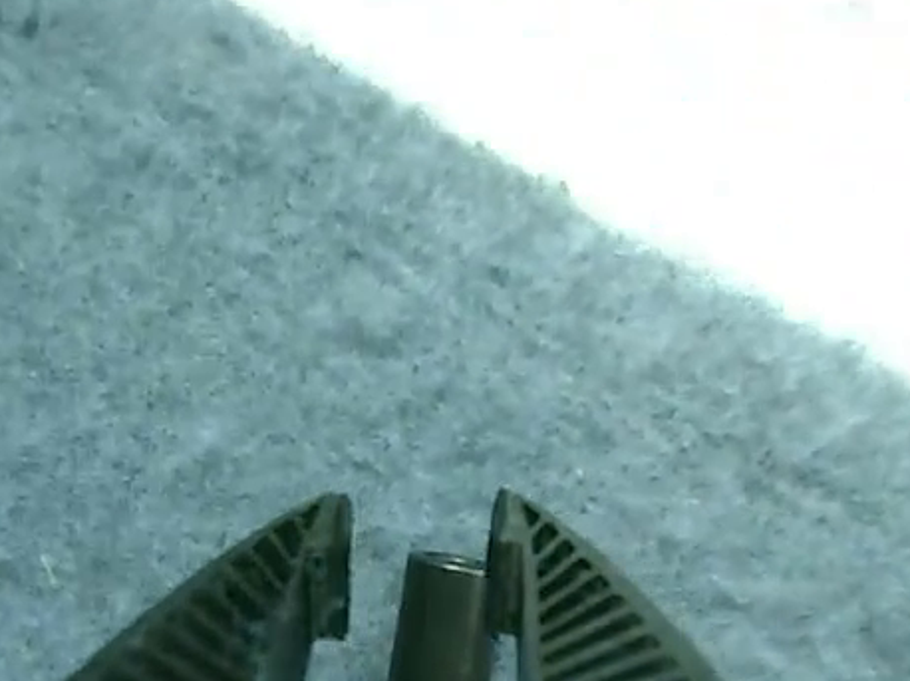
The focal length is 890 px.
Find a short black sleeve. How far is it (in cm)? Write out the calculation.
Position in the image: (434, 652)
Opposite edges: (391, 652), (489, 668)
Size in pixels = sqrt((489 - 391)^2 + (668 - 652)^2) = 99 px
Actual size: about 1.7 cm
Depth = focal length * actual size / size in pixels = 890 * 1.7 / 99 = 15.3 cm
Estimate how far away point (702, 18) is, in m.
0.17
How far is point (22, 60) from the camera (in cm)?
19.9
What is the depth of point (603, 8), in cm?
17.3
